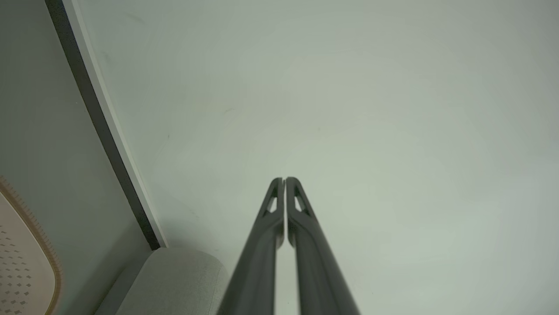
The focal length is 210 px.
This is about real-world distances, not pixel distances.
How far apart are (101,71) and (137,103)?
10.7 cm

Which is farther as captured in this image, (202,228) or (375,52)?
(202,228)

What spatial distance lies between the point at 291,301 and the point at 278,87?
0.94 m

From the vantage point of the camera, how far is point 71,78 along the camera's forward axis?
0.50m

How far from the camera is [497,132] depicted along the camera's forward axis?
0.58 metres

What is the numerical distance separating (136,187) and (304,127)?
0.57 m

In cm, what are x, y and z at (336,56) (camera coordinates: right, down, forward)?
(13.1, -25.7, 49.3)

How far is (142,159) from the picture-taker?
0.64 m

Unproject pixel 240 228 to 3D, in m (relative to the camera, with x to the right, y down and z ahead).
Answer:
(-0.145, 0.230, 0.787)

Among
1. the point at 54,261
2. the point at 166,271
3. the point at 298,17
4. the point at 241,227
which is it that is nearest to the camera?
the point at 54,261

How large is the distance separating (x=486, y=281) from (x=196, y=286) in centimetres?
129.6

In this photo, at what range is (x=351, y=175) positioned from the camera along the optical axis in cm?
66.5

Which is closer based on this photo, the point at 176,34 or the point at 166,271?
the point at 176,34

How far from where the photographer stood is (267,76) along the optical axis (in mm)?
516

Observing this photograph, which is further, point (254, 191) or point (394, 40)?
point (254, 191)

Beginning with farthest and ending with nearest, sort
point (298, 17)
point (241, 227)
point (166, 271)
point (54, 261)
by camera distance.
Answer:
point (241, 227), point (166, 271), point (298, 17), point (54, 261)

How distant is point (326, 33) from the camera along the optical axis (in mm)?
469

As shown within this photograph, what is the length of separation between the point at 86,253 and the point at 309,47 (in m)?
0.78

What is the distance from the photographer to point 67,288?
48.1cm

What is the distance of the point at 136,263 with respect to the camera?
0.65 m

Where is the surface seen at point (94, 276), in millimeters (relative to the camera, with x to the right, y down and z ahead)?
(-524, 312, 576)

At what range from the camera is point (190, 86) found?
1.733 ft

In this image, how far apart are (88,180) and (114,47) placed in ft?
1.16
